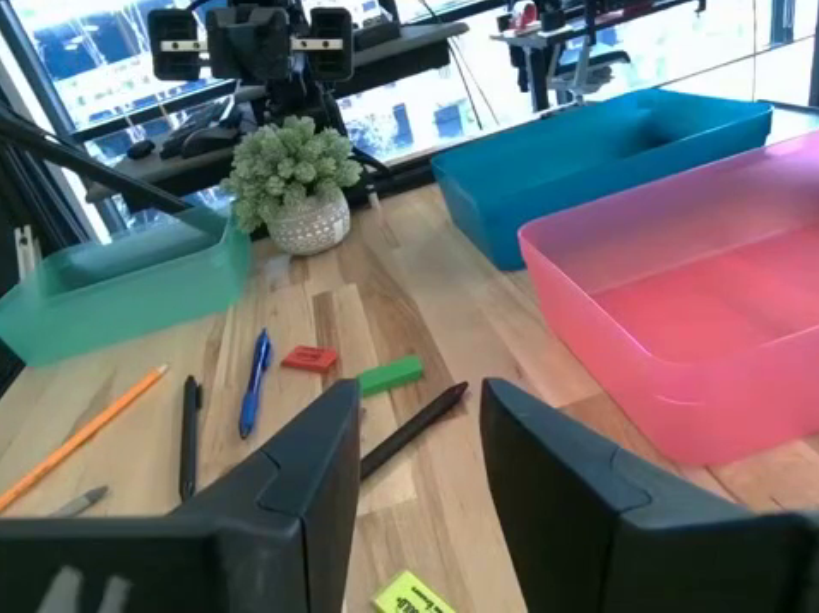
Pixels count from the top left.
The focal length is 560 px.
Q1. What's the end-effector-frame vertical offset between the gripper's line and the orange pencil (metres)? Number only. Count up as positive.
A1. -0.182

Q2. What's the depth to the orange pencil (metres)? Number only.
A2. 0.430

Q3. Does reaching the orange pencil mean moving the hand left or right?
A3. left

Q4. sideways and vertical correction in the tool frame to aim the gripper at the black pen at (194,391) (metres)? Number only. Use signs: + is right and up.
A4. [-0.151, -0.157]

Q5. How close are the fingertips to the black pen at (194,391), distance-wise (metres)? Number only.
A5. 0.358

